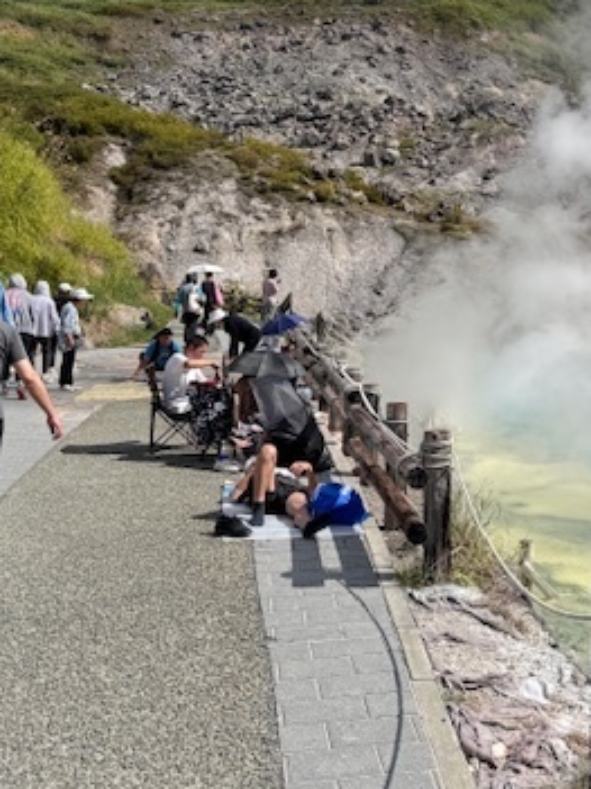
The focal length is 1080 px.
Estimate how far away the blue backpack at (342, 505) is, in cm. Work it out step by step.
Edges: (308, 514), (369, 514)
Real size ~ 40.8 cm
Size in the image = 369 - 308 = 61 px
Depth = focal length * real size / size in the image = 1080 * 40.8 / 61 = 722.4 cm
